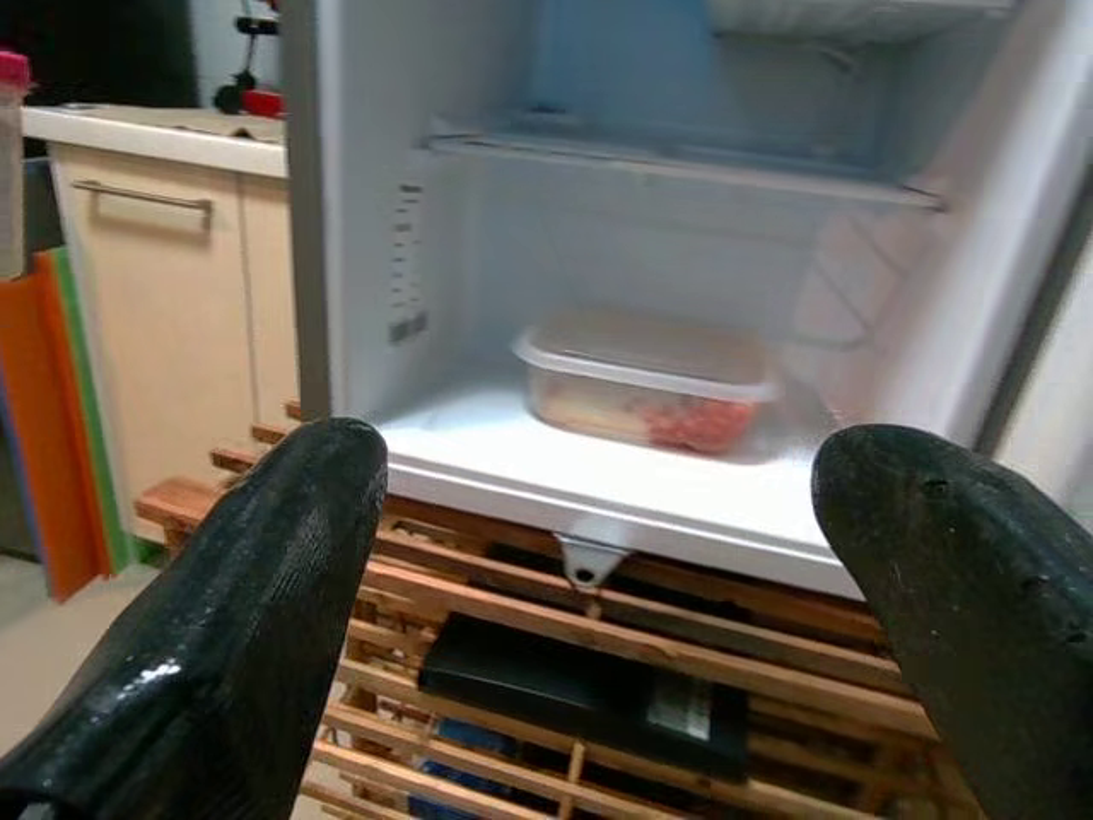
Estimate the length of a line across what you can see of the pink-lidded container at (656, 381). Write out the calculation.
True span ≈ 17.4 cm
Endpoints: (522, 359), (773, 401)
Span in the image = √((773 − 522)² + (401 − 359)²) = 254 px
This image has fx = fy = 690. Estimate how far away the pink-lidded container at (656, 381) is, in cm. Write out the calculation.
Distance = focal length × true span ÷ span in the image = 690 × 17.4 ÷ 254 = 47.3 cm
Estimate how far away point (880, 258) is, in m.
0.493
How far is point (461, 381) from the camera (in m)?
0.559
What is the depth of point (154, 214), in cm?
94.5
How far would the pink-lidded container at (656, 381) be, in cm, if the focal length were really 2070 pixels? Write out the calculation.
Distance = focal length × true span ÷ span in the image = 2070 × 17.4 ÷ 254 = 141.8 cm
